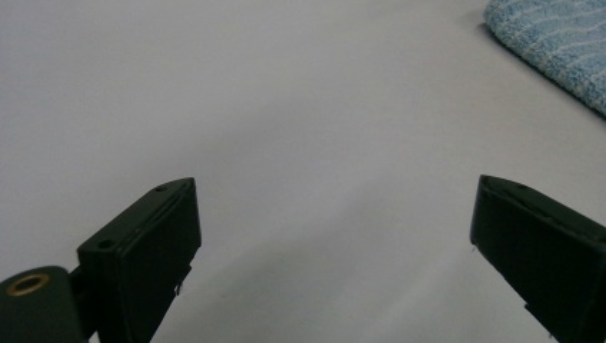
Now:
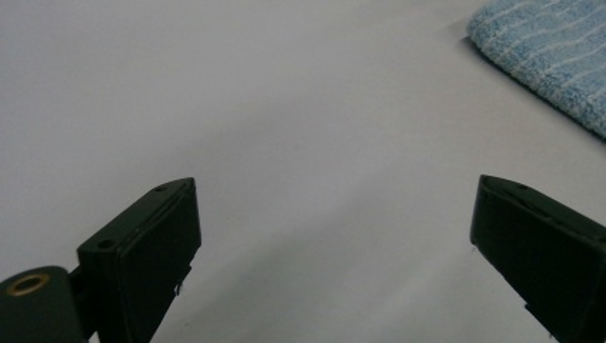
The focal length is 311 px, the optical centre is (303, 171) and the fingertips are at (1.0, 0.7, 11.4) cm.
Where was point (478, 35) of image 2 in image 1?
[493, 20]
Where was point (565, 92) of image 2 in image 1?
[569, 72]
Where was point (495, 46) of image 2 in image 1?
[507, 30]
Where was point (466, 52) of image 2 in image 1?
[481, 35]
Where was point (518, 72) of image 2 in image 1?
[527, 54]
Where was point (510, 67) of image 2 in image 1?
[521, 50]
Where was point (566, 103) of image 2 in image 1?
[571, 83]
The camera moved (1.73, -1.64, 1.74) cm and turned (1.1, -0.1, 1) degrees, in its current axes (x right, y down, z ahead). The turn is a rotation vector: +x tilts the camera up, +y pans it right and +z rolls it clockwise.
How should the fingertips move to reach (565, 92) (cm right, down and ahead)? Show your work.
Match in image 1: (569, 72)
Lens distortion: small
Without the rotation = (569, 72) rotated by (-1.1, 0.1, -1) degrees = (567, 74)
Parallax in y = 74 - 92 = -18 px
Pixels from centre = 74 - 171 = -97 px
Depth = (focal length × move down - pixels from centre × move ahead) / parallax = (311 × (-1.64) - (-97) × 1.74) / (-18) = (-510.04 - (-168.78)) / (-18) = -341.26 / (-18) = 19.0 cm
Right of the camera ≈ 16.2 cm
Down from the camera ≈ -4.9 cm
Offset = (right, down, depth) - fingertips = (16.2, -4.9, 19.0) - (1.0, 0.7, 11.4) = (15.2, -5.6, 7.6) cm
Between the fingers? no
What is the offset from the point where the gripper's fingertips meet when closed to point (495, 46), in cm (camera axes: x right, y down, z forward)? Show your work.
Match in image 1: (507, 30)
Lens distortion: small
Without the rotation = (507, 30) rotated by (-1.1, 0.1, -1) degrees = (504, 33)
Parallax in y = 33 - 46 = -13 px
Pixels from centre = 33 - 171 = -138 px
Depth = (focal length × move down - pixels from centre × move ahead) / parallax = (311 × (-1.64) - (-138) × 1.74) / (-13) = (-510.04 - (-240.12)) / (-13) = -269.92 / (-13) = 20.8 cm
Right of the camera ≈ 13.0 cm
Down from the camera ≈ -8.5 cm
Offset = (right, down, depth) - fingertips = (13.0, -8.5, 20.8) - (1.0, 0.7, 11.4) = (12.0, -9.2, 9.4) cm
Between the fingers? no
